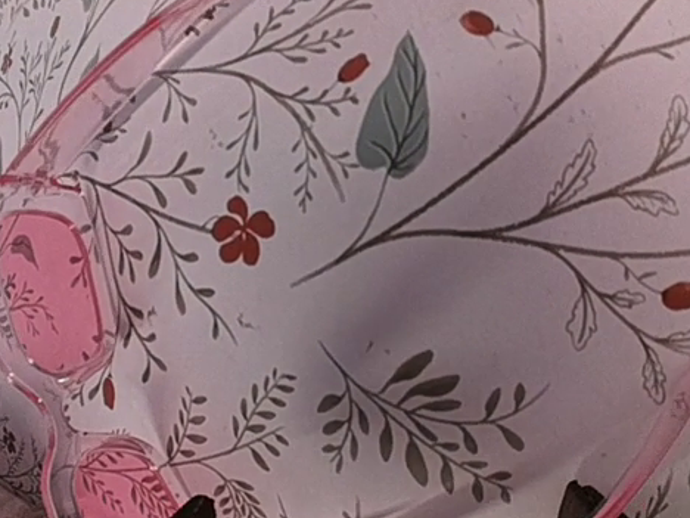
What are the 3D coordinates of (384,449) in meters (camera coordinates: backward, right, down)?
(-0.109, 0.009, 0.044)

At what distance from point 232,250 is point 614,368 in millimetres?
94

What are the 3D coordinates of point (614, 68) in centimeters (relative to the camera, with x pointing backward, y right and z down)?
(-8.6, 5.4, -3.9)

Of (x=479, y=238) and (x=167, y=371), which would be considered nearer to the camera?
(x=479, y=238)

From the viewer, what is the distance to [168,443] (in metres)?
0.141

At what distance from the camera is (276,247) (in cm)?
12.2

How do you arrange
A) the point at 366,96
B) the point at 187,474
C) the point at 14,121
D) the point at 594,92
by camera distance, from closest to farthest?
the point at 594,92, the point at 366,96, the point at 187,474, the point at 14,121

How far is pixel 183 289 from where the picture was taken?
5.36 inches

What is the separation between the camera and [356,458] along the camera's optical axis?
0.370ft

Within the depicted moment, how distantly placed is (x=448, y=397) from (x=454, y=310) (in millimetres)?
19

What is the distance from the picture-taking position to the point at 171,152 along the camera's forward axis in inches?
5.46

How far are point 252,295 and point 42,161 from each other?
12.0 centimetres

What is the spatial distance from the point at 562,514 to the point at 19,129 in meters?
0.239

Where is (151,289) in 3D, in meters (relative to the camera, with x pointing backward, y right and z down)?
(-0.143, -0.058, 0.009)

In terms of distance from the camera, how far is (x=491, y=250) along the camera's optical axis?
9.9 cm

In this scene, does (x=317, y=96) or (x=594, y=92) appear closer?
(x=594, y=92)

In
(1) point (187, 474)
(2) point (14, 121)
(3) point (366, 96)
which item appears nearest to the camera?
(3) point (366, 96)

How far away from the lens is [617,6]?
0.279 feet

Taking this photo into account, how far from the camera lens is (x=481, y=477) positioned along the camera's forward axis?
0.099 meters

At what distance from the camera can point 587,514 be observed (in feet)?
0.262

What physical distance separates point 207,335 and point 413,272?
6.1 cm

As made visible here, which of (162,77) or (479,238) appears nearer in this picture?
(479,238)

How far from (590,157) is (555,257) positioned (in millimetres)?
21
